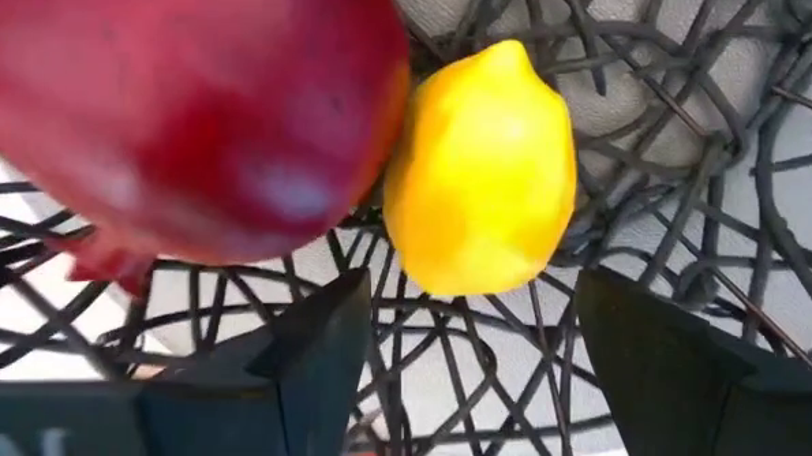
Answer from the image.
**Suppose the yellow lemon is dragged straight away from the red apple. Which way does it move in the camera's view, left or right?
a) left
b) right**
b

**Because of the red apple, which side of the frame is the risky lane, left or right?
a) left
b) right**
a

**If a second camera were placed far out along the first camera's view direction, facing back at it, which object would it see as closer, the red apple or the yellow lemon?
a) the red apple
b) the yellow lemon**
b

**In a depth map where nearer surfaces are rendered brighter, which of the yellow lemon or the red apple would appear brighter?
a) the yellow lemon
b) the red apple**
b

